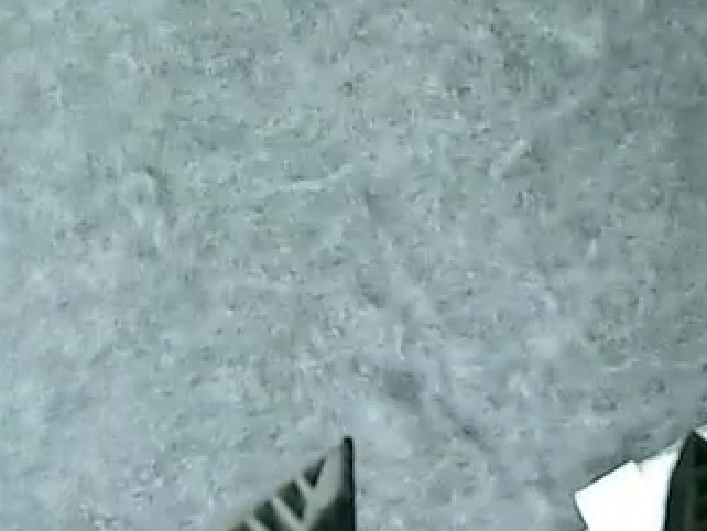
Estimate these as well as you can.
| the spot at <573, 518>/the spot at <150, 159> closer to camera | The spot at <573, 518> |
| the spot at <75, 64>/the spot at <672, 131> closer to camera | The spot at <672, 131> |
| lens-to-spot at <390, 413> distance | 10.1 inches |
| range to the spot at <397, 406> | 10.1 inches |
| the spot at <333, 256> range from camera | 10.4 inches |
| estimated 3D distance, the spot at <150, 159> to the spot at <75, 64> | 1.4 inches |
